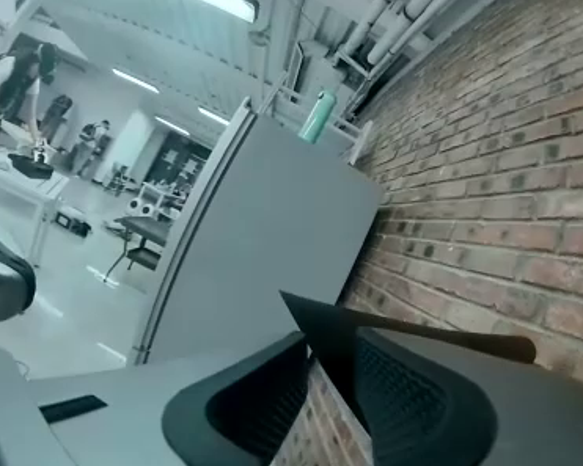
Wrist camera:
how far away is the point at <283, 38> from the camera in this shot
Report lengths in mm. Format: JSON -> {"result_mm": 1892}
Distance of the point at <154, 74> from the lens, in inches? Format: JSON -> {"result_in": 151.0}
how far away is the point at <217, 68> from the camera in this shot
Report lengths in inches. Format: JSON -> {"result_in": 111.9}
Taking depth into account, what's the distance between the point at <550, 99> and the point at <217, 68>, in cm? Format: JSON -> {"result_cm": 361.0}
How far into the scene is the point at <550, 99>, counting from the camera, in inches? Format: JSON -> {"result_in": 10.8}
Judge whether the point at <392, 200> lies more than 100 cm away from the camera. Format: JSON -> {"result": false}
